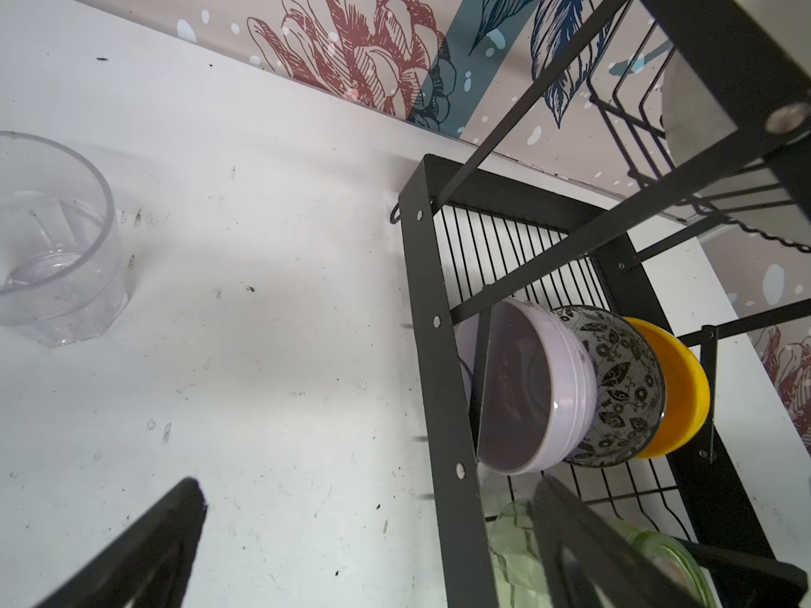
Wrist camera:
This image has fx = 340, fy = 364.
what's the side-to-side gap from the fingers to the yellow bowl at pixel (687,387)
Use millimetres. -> right 240 mm
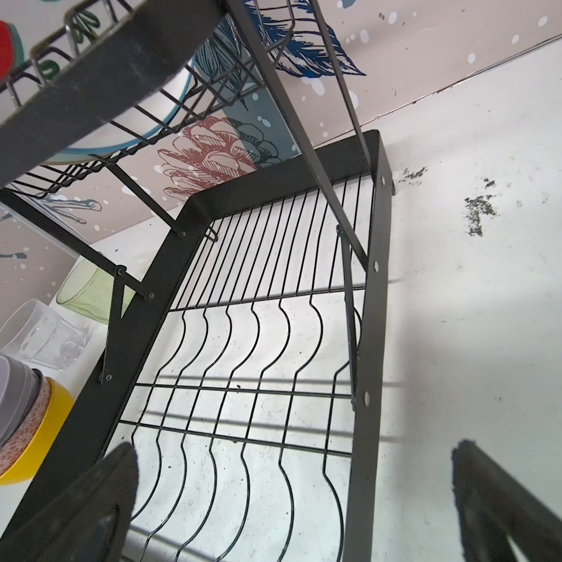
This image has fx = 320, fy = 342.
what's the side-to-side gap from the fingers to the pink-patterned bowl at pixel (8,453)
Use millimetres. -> left 290 mm
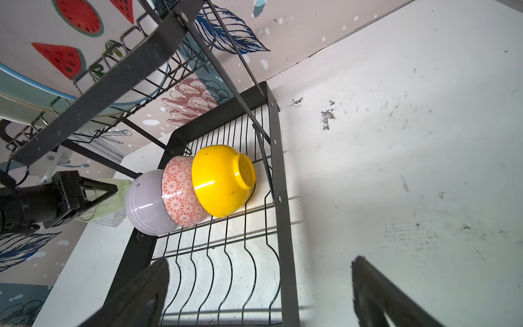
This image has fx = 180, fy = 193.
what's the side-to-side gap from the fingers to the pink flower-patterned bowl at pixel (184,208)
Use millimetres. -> left 110 mm
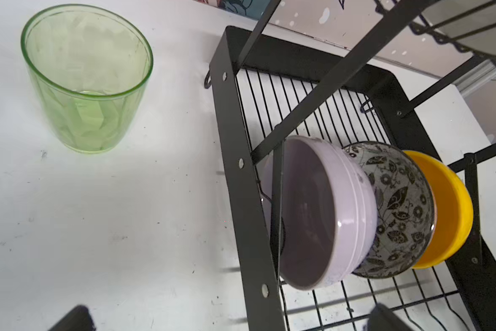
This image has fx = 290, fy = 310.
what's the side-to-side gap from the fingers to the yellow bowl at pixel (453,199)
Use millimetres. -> right 202 mm
